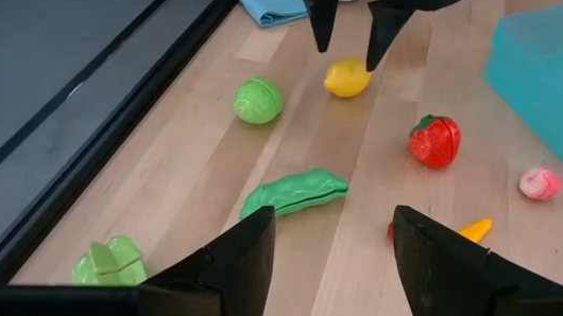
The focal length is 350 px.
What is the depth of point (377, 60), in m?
0.326
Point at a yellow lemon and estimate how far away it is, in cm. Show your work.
Location: (347, 77)
Opposite edges: (326, 77), (370, 77)
Size in pixels = 370 − 326 = 44 px
Actual size ≈ 4.7 cm
Depth = focal length × actual size / size in pixels = 350 × 4.7 / 44 = 37.4 cm
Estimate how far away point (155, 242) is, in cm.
29.3
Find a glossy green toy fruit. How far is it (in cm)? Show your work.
Location: (257, 100)
Opposite edges: (234, 100), (282, 100)
Size in pixels = 282 − 234 = 48 px
Actual size ≈ 4.9 cm
Depth = focal length × actual size / size in pixels = 350 × 4.9 / 48 = 35.7 cm
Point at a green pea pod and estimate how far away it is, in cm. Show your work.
Location: (303, 190)
Opposite edges: (244, 207), (343, 179)
Size in pixels = √((343 − 244)² + (207 − 179)²) = 103 px
Actual size ≈ 8.8 cm
Depth = focal length × actual size / size in pixels = 350 × 8.8 / 103 = 29.9 cm
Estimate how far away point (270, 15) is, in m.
0.479
